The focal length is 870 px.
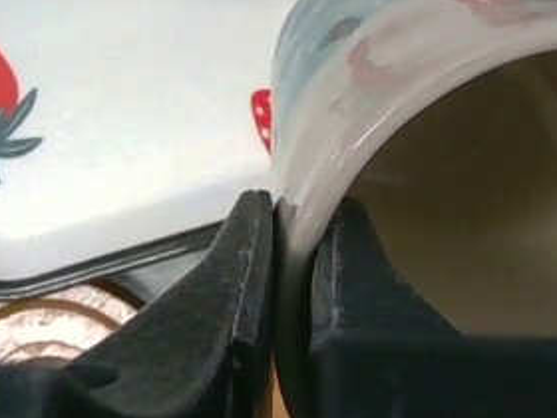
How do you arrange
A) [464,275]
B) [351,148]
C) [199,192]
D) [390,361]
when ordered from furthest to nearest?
[199,192]
[464,275]
[351,148]
[390,361]

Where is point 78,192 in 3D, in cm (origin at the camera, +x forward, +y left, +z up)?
(34.8, 7.8, 0.7)

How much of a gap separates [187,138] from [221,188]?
2.4cm

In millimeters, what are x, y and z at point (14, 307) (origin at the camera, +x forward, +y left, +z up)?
(353, 102, -37)

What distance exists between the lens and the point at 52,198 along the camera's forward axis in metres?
0.349

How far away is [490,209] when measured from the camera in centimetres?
20.1

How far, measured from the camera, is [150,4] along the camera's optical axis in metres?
0.330

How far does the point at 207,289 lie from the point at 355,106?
3.7 cm

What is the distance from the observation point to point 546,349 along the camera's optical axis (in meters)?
0.035

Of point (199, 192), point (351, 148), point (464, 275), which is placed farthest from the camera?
point (199, 192)

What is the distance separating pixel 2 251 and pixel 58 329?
38 millimetres

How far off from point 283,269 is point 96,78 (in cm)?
24.7

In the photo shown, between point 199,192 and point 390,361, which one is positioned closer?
point 390,361

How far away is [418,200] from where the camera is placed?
21.1 centimetres

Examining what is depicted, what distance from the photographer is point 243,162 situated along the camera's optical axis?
344mm

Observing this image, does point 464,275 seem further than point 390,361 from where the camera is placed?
Yes

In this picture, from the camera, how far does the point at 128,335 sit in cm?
9.0

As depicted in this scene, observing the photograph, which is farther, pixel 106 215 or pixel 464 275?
pixel 106 215

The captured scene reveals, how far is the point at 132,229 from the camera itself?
350mm

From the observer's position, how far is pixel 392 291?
0.099 meters

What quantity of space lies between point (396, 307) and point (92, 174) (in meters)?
0.267

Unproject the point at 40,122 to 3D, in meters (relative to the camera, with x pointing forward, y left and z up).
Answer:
(0.342, 0.092, 0.034)
